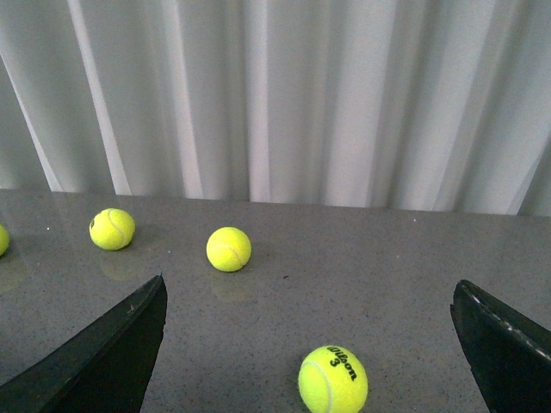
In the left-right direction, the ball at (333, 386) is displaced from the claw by 4.5 cm right.
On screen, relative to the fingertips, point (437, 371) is lower.
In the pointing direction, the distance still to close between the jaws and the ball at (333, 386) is 11.5 cm.
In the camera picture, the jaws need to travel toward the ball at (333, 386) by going down.
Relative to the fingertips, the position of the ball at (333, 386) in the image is lower.
